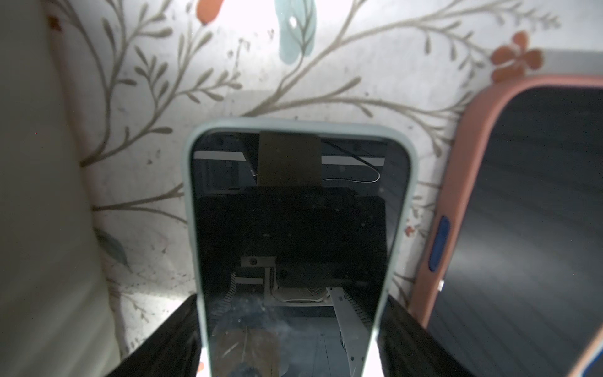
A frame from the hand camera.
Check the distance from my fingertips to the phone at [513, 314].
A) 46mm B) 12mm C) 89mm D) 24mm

C

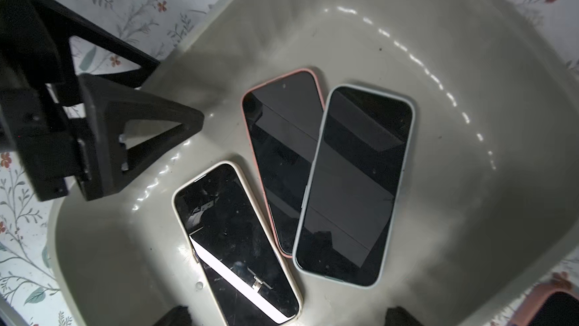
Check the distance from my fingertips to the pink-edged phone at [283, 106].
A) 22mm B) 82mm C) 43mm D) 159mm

D

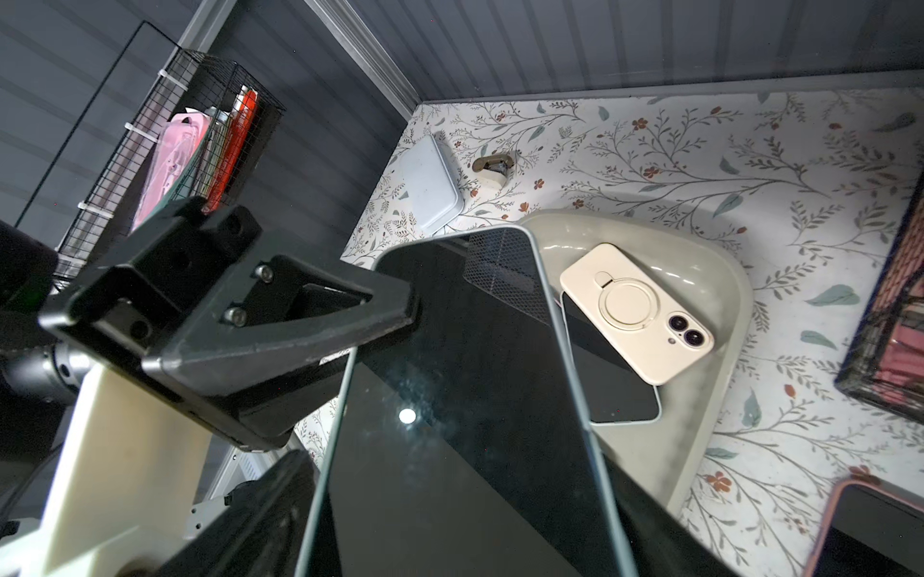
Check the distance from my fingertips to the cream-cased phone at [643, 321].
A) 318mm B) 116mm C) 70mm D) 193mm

A

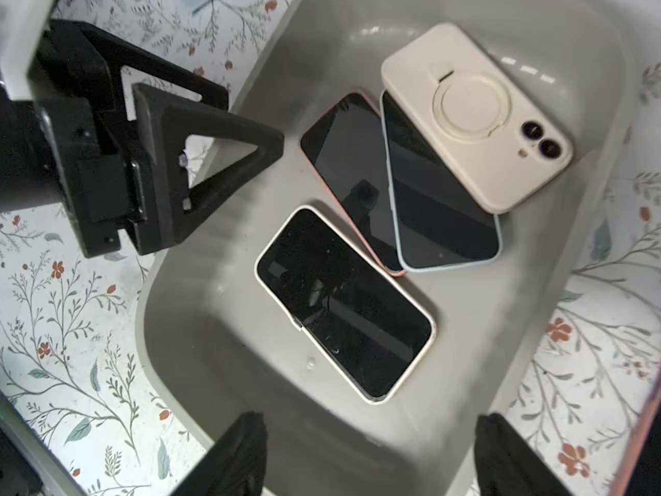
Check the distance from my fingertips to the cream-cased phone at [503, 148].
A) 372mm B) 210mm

B

